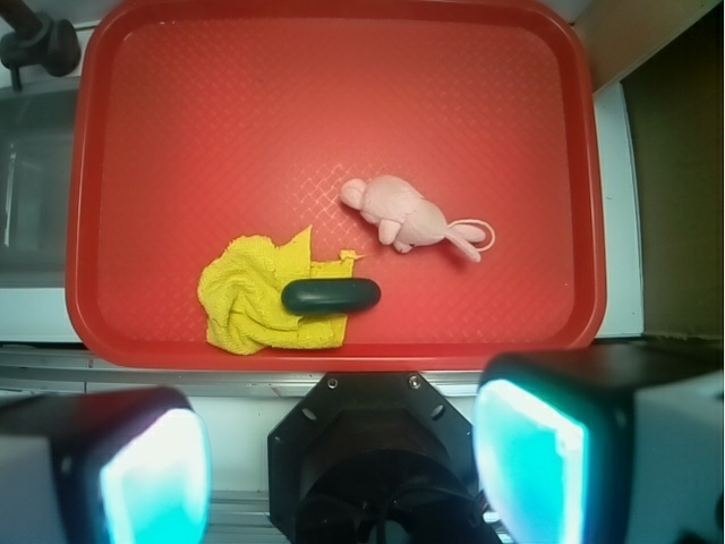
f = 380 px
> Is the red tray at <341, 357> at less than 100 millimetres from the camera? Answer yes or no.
no
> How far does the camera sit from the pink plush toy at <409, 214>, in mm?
approximately 257 millimetres
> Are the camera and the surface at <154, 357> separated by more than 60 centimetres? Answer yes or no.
no
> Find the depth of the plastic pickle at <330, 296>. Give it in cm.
approximately 25.1 centimetres
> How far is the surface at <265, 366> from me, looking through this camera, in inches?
approximately 10.4 inches
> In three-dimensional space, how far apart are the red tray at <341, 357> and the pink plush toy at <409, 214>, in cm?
approximately 11.1 centimetres
